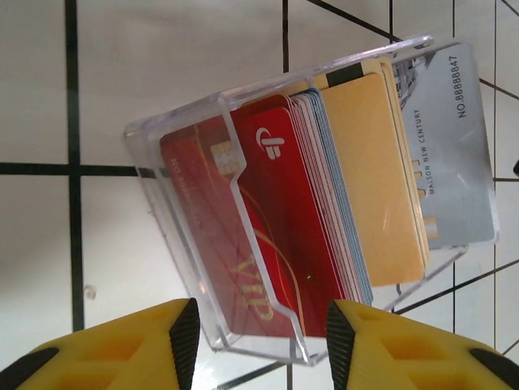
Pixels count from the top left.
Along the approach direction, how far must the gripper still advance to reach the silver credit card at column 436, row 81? approx. 6.9 cm
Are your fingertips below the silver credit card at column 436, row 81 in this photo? yes
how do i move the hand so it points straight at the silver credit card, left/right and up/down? right: 7.1 cm; up: 5.7 cm
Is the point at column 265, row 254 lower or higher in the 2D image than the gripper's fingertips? higher
